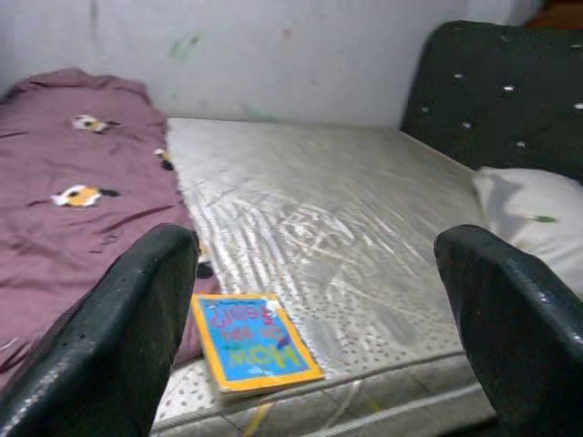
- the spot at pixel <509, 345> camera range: 7.1cm
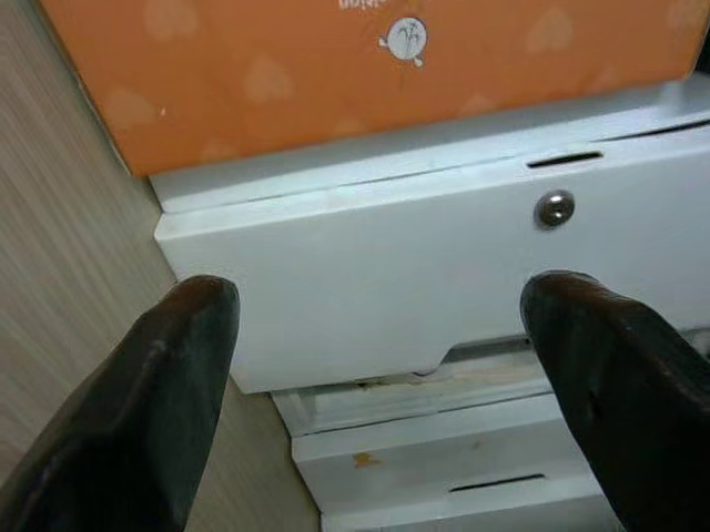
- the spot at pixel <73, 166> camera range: 20.2cm
